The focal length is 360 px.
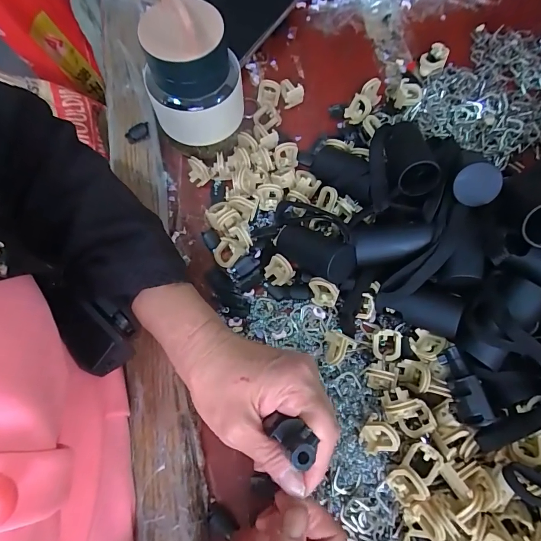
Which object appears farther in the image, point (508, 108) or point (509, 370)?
point (508, 108)

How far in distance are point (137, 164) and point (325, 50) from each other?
0.783ft

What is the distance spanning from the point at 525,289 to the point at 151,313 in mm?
237

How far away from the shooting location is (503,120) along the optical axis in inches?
13.29

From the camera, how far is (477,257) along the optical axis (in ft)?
0.824

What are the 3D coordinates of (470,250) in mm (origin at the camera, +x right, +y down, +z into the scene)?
(140, -14, 252)

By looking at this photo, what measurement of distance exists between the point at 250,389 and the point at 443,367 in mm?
154

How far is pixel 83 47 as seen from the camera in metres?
0.802

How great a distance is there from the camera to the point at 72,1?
0.646 metres

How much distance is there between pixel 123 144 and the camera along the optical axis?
0.340m

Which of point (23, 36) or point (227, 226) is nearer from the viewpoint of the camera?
point (227, 226)

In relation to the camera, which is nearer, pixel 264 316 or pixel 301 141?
pixel 264 316

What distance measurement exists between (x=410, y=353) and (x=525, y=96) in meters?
0.293

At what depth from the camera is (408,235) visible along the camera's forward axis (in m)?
0.275

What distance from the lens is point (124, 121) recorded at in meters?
0.345

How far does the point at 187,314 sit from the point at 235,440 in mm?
79

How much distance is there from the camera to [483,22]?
0.393 m

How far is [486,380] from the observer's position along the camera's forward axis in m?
0.249

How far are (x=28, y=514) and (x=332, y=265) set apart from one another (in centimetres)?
20.7

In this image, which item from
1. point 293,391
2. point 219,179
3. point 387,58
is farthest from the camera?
point 387,58

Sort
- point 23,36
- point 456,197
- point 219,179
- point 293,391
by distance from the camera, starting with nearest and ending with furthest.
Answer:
1. point 293,391
2. point 456,197
3. point 219,179
4. point 23,36

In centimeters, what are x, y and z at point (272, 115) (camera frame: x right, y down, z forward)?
(0.2, -15.2, 35.8)

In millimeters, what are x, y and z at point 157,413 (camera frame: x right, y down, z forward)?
(-82, 104, 266)
